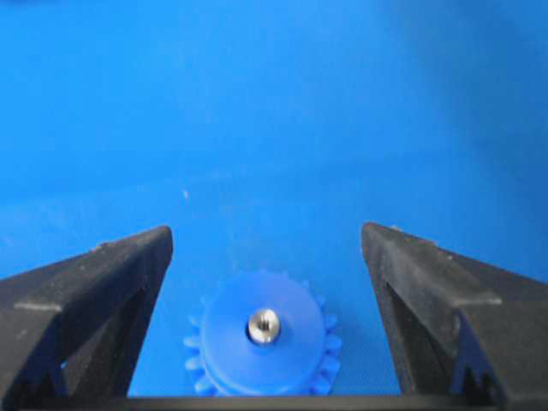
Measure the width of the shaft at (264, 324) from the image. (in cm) Something like 1.2 cm.
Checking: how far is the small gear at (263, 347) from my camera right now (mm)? I'd say 201 mm.
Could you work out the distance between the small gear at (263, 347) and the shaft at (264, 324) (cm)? Roughly 0.8 cm in a straight line.
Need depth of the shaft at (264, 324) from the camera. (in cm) Maybe 20.4 cm.
